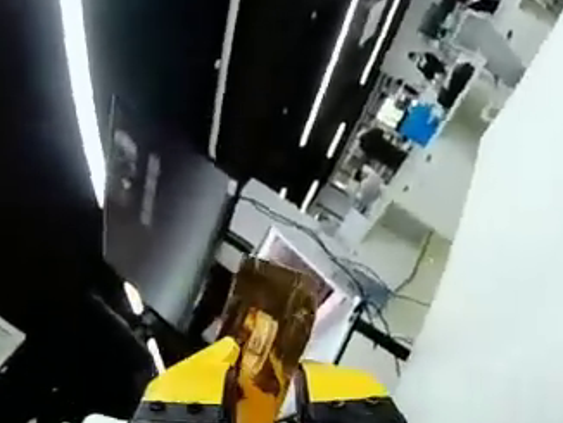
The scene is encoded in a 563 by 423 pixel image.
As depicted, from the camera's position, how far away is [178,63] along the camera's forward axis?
277.1 centimetres

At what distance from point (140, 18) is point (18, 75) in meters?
0.955

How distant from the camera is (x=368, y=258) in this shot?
3.744m

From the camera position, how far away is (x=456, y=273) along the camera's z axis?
657 millimetres

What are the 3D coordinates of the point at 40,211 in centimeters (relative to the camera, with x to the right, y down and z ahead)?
(-180.0, 0.6, 232.6)

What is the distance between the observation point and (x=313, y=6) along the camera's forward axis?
388.5 cm

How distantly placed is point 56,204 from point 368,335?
2.520m

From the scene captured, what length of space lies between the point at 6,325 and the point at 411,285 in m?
3.664

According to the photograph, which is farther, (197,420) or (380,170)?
(380,170)

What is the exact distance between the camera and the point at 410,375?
0.553 metres

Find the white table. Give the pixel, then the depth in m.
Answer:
(546, 239), 0.393 m

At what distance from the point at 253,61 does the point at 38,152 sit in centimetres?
244.6

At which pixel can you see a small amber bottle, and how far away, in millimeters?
[266, 316], 126 millimeters

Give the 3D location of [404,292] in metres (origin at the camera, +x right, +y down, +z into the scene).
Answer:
(1.282, 0.840, 3.592)

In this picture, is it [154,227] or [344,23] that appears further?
[344,23]

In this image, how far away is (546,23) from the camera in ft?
5.464

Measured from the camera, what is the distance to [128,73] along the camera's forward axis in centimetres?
239.9

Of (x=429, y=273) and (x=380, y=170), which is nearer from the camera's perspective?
(x=429, y=273)

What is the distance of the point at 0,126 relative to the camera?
67.16 inches
